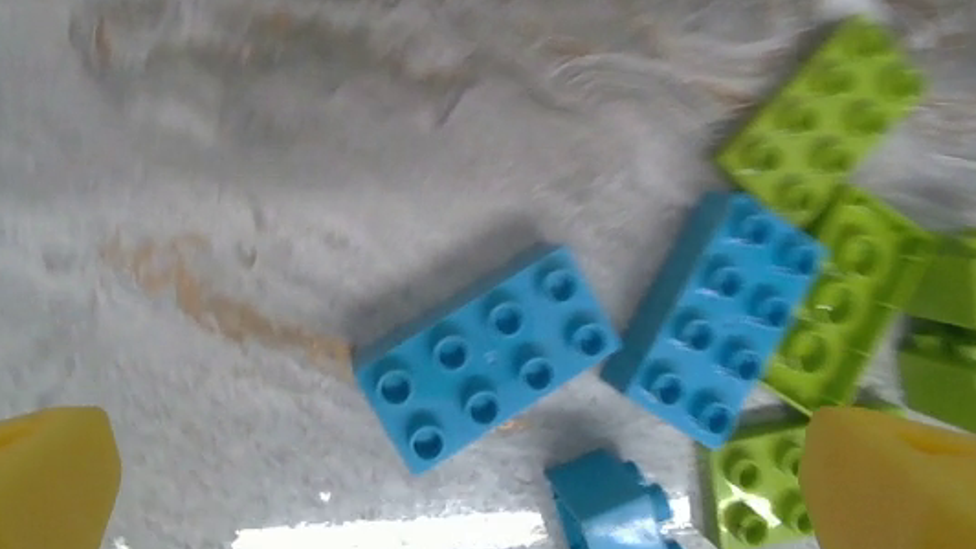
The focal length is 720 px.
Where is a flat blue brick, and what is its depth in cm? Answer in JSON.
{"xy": [487, 355], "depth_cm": 18.3}
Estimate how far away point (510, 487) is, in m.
0.203
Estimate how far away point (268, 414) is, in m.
0.193
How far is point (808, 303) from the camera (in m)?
0.210
